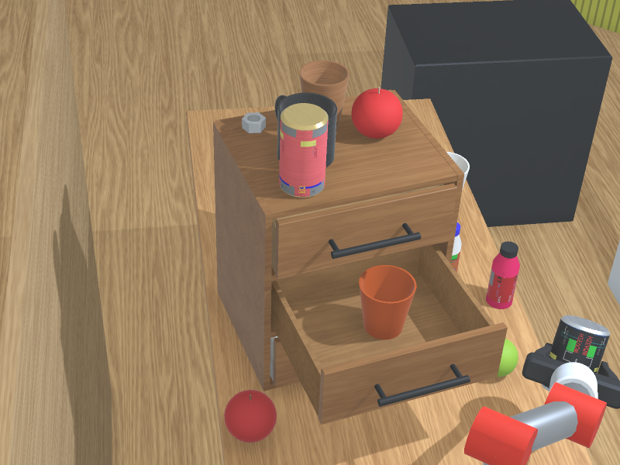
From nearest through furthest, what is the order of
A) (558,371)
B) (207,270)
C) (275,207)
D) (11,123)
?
1. (558,371)
2. (275,207)
3. (207,270)
4. (11,123)

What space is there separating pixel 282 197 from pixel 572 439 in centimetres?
52.2

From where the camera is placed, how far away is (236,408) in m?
1.587

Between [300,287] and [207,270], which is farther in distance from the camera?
[207,270]

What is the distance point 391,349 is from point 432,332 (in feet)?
0.248

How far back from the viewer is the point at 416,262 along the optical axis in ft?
5.692

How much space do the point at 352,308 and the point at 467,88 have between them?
5.265 feet

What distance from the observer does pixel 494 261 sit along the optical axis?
6.023 ft

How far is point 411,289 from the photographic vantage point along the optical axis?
1603 mm

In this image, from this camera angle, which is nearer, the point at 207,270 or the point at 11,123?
the point at 207,270

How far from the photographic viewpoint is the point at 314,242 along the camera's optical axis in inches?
60.26

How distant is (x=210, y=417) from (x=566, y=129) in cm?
140.8

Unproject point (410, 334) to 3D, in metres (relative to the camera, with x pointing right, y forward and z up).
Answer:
(0.154, 1.634, -0.157)

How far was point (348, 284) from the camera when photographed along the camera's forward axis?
1.707 metres

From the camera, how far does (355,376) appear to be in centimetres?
145.0

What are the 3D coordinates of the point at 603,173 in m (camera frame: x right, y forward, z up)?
(1.036, 3.754, 0.209)

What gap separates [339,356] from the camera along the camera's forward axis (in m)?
1.592
